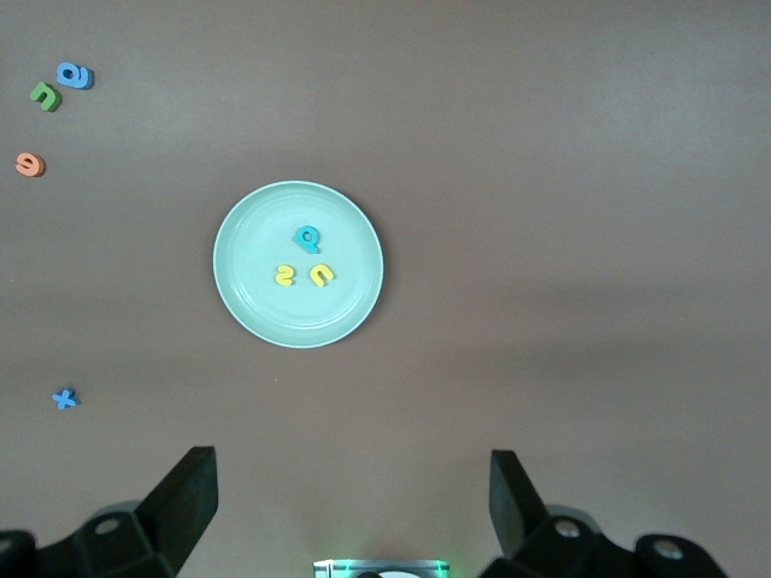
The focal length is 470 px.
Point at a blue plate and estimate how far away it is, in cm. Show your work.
Location: (298, 225)
Edge pixels: (213, 264), (382, 264)
Span in the image = 382 - 213 = 169 px
Physical span ≈ 19.9 cm
Distance from the camera = focal length · physical span / span in the image = 470 · 19.9 / 169 = 55.3 cm
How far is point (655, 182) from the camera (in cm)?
54.7
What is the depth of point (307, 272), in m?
0.566
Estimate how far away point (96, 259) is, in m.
0.570
